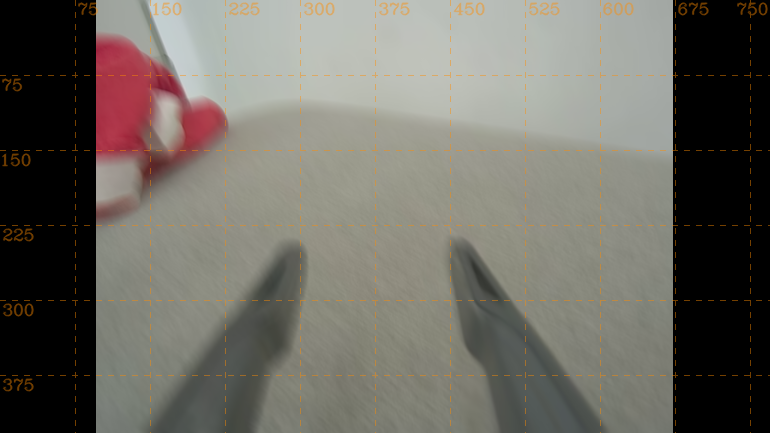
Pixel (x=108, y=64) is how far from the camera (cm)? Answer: About 32.2 cm.
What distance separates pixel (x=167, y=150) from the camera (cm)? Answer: About 34.1 cm.
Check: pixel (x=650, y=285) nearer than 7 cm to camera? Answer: Nope.
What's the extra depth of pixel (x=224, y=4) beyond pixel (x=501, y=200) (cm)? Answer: About 62.3 cm.
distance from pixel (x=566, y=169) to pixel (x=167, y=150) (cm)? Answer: About 34.1 cm.
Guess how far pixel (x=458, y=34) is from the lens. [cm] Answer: About 53.4 cm.
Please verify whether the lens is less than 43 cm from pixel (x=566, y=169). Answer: Yep.
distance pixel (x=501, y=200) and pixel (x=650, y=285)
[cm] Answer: About 9.1 cm.
